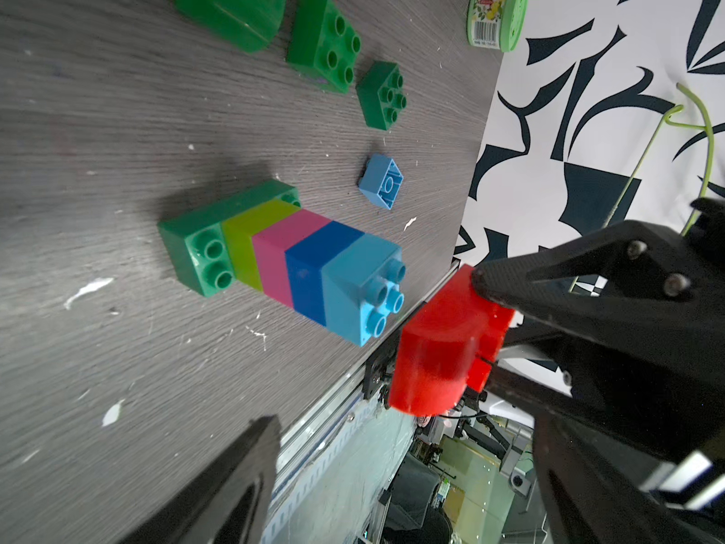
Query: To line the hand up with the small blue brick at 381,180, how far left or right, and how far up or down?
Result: Left: 1.7 centimetres and up: 3.2 centimetres.
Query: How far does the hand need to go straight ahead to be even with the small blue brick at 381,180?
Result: Approximately 18.7 centimetres.
